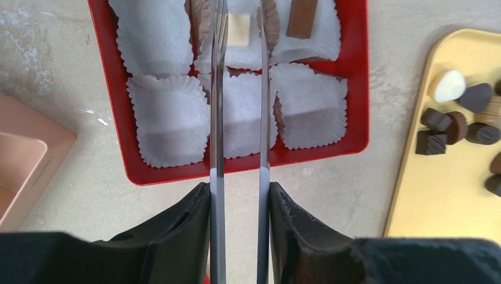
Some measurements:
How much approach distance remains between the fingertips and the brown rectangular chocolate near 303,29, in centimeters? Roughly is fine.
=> The brown rectangular chocolate near 303,29: 15 cm.
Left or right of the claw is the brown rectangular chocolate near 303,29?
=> Right.
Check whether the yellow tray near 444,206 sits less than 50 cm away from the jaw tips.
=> yep
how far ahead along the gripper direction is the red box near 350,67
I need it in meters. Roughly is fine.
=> 0.12 m in the pointing direction.
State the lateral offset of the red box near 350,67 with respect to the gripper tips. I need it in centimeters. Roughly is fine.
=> It's 9 cm right.
